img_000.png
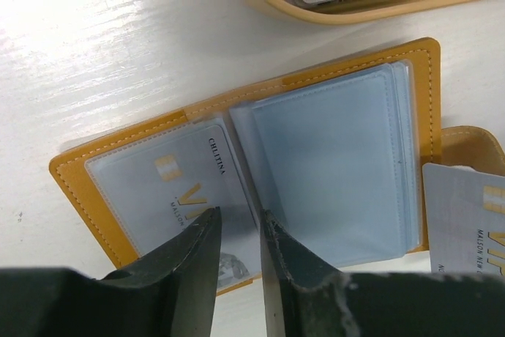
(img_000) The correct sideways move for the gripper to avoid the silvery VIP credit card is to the right.
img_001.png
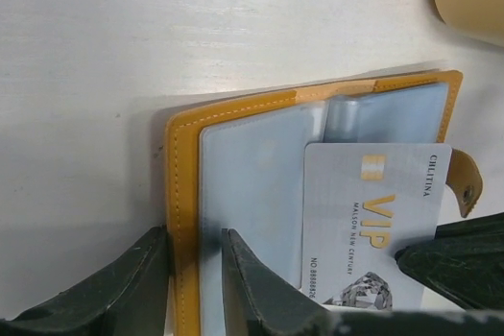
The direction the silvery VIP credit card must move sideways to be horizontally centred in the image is left.
